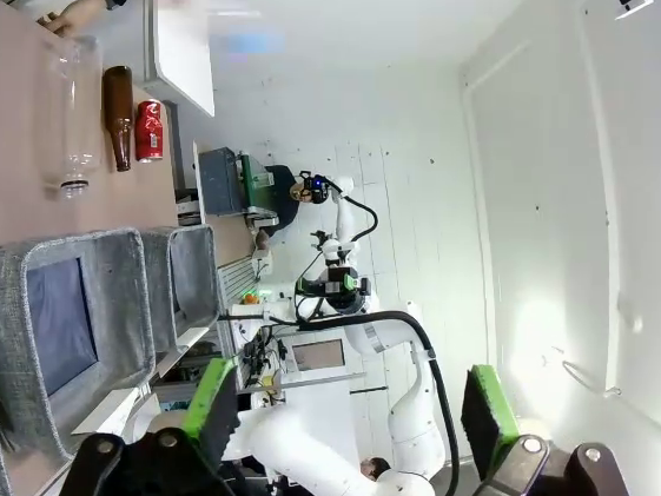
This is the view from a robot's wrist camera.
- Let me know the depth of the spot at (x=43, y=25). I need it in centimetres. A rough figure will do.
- Approximately 48 centimetres
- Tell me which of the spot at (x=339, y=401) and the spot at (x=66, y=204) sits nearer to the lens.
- The spot at (x=66, y=204)
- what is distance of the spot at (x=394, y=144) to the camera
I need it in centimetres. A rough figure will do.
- Approximately 361 centimetres
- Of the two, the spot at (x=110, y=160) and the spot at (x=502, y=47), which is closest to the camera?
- The spot at (x=110, y=160)
